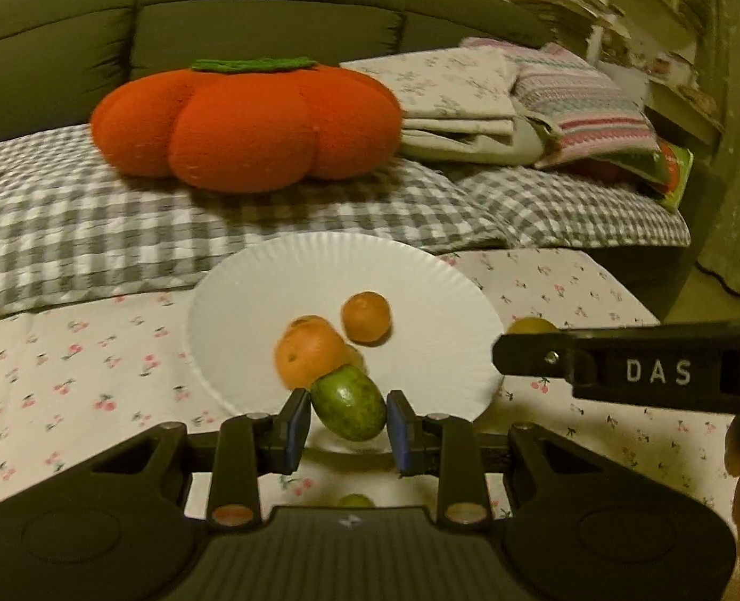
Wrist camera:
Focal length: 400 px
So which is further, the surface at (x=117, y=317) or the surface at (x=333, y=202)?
The surface at (x=333, y=202)

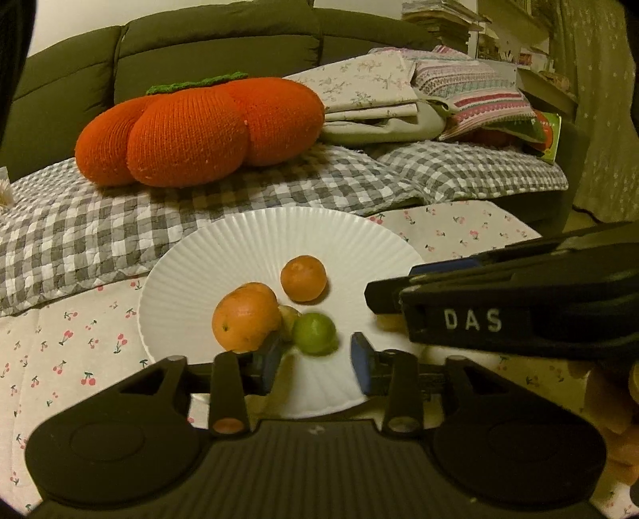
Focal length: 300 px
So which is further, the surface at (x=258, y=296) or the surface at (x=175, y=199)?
The surface at (x=175, y=199)

